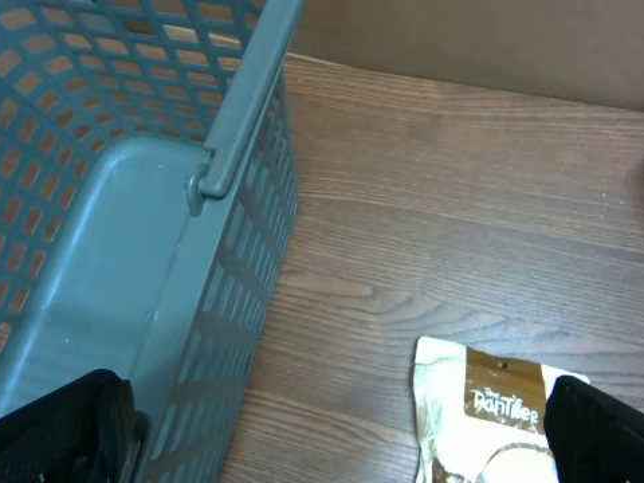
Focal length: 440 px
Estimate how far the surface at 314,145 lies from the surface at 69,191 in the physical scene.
From the surface at 69,191 to the surface at 314,145 it is 10.1 in.

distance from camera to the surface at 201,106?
The distance from the camera to the surface at 201,106 is 15.4 in.

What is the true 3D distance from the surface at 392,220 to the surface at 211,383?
The distance of the surface at 392,220 from the surface at 211,383 is about 10.2 in.

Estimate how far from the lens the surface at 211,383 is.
In camera coordinates, the surface at 211,383 has a depth of 10.3 in.

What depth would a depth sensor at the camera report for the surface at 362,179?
The estimated depth of the surface at 362,179 from the camera is 18.5 in.

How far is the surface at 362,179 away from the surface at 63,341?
Measured point to point, the surface at 362,179 and the surface at 63,341 are 13.3 in apart.

